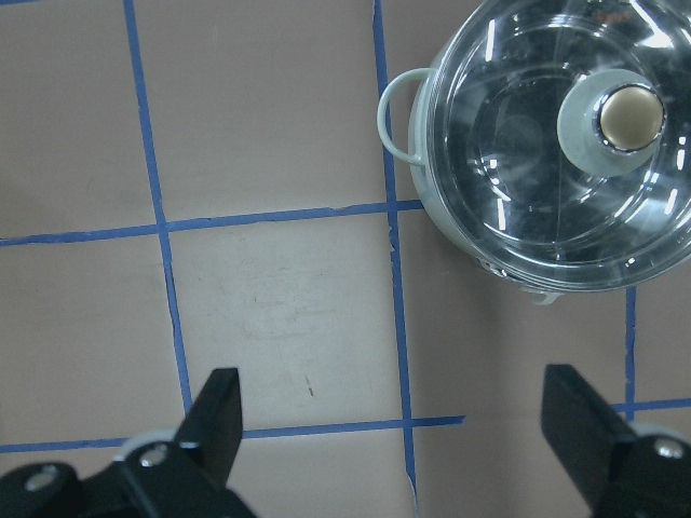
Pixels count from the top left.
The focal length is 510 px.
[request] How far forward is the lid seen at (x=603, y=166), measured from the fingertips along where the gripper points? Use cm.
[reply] 19.2
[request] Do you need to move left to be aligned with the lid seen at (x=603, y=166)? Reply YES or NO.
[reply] NO
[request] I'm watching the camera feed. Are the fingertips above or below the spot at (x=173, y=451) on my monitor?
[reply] above
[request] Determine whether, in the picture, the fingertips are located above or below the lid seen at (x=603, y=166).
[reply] below
